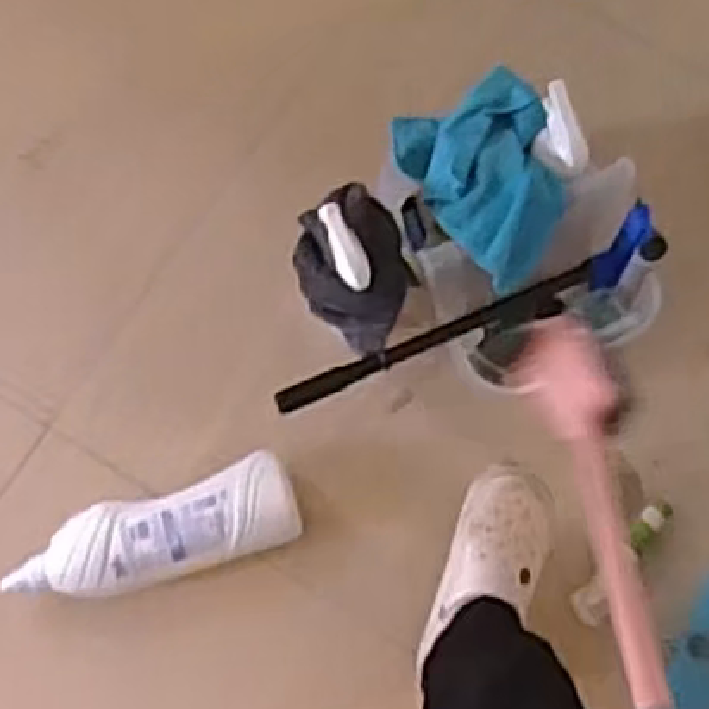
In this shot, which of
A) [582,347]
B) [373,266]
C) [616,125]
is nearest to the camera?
[582,347]

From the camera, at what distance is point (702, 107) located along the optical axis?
4.402ft

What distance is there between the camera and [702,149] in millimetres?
1342

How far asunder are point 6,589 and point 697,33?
3.502 feet

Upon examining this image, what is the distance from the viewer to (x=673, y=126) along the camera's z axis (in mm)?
1345

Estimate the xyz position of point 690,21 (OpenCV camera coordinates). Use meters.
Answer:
(0.450, -0.445, 1.446)

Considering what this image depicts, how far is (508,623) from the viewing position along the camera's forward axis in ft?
3.69

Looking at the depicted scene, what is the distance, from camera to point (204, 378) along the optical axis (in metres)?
1.38

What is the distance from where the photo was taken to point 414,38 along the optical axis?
4.859ft

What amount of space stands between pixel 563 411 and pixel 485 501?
36.6 cm

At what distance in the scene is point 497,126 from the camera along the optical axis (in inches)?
46.15

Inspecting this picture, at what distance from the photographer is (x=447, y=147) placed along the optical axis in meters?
1.16

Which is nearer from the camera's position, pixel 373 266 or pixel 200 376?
pixel 373 266

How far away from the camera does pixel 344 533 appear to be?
1.27 m

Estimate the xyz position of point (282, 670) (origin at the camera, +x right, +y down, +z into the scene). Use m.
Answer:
(-0.075, 0.337, 1.259)

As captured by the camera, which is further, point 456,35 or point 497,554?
point 456,35

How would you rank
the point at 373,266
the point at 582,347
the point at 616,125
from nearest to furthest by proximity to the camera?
1. the point at 582,347
2. the point at 373,266
3. the point at 616,125

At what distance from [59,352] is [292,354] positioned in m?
0.29

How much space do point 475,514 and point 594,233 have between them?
1.085 feet

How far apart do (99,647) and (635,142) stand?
85.0 cm

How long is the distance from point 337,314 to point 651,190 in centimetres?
45.8

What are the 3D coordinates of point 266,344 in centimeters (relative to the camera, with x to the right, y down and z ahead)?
(-10.5, -1.4, 139.0)
